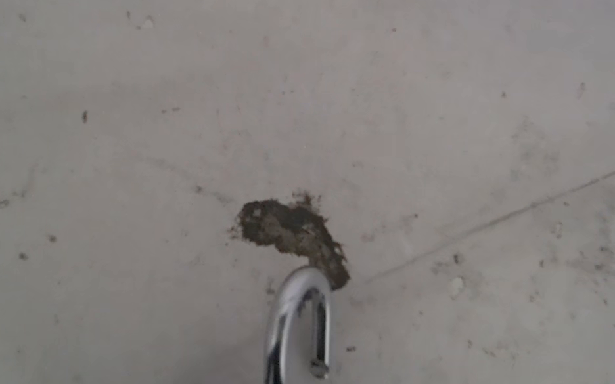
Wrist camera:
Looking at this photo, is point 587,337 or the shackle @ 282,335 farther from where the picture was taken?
point 587,337

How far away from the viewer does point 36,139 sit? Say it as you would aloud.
four inches

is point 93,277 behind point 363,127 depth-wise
no

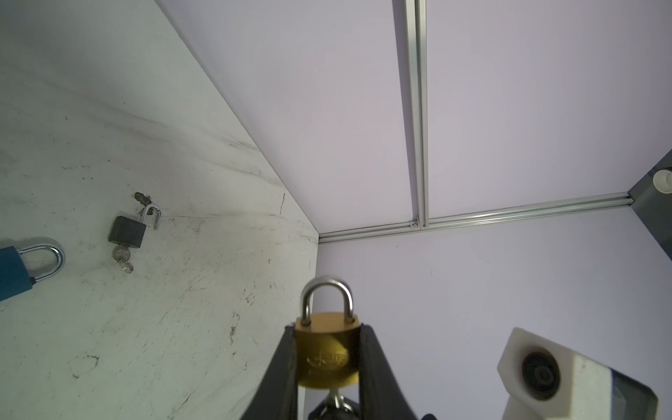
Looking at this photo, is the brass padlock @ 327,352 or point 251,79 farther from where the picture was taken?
point 251,79

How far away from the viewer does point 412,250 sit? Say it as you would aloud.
thirty-two inches

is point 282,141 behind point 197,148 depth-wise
yes

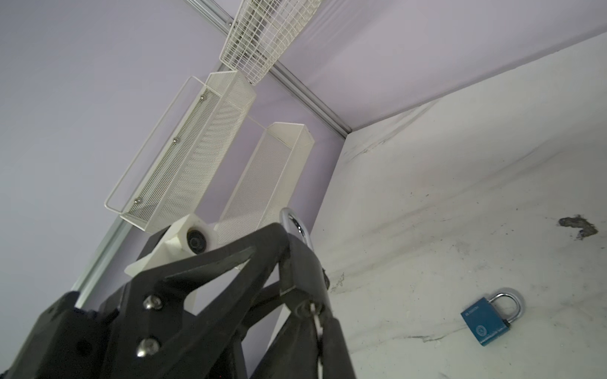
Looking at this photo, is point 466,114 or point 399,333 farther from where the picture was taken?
point 466,114

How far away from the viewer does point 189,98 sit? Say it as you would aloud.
twenty-three inches

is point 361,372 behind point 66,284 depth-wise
no

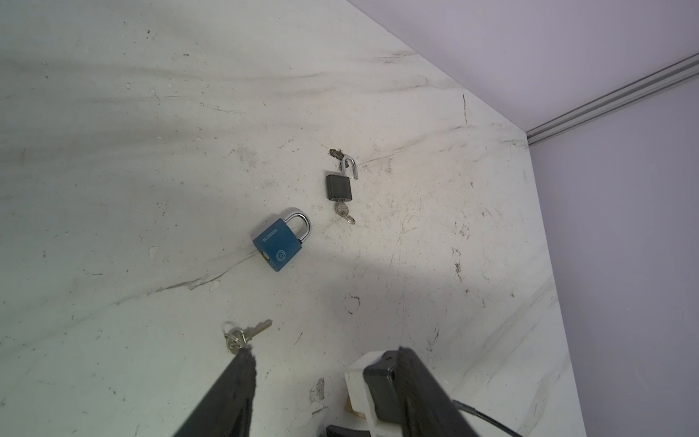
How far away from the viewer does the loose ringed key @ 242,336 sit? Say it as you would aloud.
nine inches

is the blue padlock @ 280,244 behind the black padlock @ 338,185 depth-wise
no

